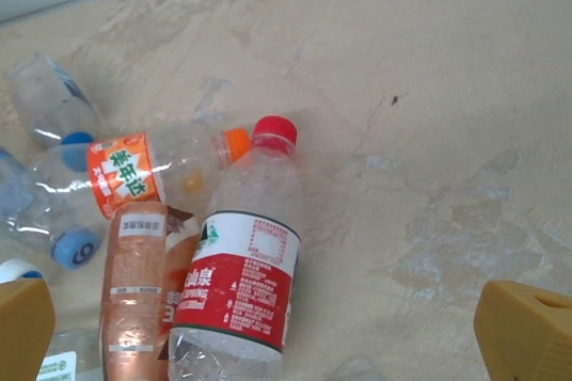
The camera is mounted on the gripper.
### Tell me the distance from the camera to the orange cap.
1) 31 cm
2) 15 cm
1) 31 cm

### left or right to line up w/ the orange cap?
1) right
2) left
2) left

